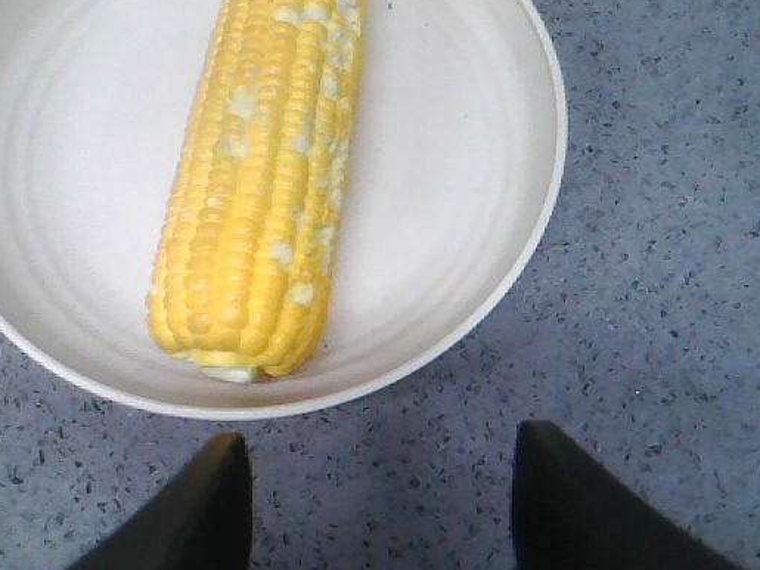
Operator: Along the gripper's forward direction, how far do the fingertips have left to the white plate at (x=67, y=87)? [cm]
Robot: 15.7 centimetres
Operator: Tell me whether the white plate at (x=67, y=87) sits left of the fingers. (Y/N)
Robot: Y
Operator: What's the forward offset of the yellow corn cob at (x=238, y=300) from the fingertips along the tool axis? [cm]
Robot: 6.5 centimetres
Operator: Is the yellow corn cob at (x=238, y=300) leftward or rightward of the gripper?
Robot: Left
